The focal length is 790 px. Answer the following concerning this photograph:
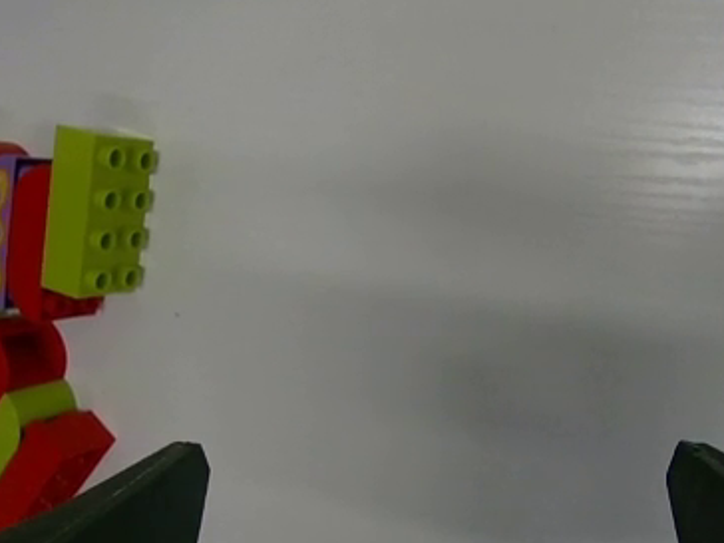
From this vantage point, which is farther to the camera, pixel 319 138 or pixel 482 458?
pixel 319 138

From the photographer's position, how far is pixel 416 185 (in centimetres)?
28.0

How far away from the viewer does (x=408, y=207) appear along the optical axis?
0.925 ft

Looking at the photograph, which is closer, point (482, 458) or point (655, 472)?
point (655, 472)

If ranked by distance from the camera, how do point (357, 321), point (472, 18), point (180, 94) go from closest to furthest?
point (472, 18) → point (357, 321) → point (180, 94)

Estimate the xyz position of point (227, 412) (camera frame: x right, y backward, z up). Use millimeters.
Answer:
(-54, -325, -58)

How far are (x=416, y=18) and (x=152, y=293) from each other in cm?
15.5

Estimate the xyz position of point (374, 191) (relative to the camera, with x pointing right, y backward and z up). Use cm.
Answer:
(0.5, -28.7, 2.8)

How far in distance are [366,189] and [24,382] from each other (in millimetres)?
172

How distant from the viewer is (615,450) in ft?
0.832

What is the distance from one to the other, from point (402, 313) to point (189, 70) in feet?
0.417

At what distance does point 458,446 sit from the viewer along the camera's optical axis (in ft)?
0.917

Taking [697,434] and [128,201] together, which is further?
[128,201]

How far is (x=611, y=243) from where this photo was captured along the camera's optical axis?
250mm

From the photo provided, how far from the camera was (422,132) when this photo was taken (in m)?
0.277

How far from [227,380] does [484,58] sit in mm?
160

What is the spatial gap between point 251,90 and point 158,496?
0.687 ft

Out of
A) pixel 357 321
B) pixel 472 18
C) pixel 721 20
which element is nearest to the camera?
pixel 721 20

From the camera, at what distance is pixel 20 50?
0.357 meters

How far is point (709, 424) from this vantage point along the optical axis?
9.41 inches

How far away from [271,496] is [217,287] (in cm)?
8.7

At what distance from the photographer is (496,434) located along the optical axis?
0.273 metres

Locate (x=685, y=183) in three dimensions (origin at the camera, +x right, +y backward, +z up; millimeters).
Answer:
(101, -239, 28)
